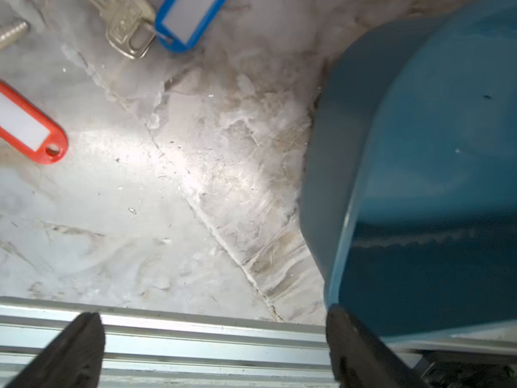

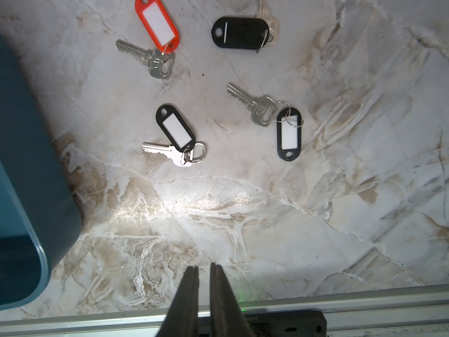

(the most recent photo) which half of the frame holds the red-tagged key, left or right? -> Left
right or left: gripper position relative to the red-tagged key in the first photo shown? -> Right
